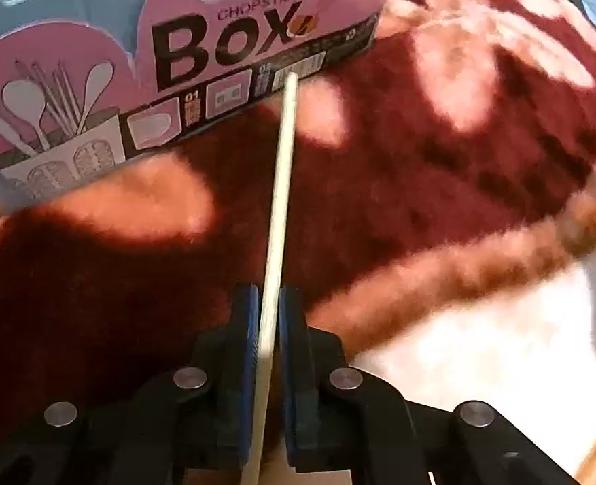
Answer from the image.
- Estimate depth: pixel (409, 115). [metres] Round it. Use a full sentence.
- From the lens, pixel (409, 115) is about 0.16 metres away.
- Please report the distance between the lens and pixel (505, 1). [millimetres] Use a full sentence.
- The camera is separated from pixel (505, 1) by 218 millimetres.
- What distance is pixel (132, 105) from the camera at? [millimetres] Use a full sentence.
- Pixel (132, 105) has a depth from the camera of 115 millimetres.
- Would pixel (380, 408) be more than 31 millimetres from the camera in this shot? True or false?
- true
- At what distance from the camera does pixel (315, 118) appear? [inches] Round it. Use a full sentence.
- From the lens, pixel (315, 118) is about 6 inches away.
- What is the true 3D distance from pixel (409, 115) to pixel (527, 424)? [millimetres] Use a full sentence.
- The 3D distance between pixel (409, 115) and pixel (527, 424) comes to 130 millimetres.
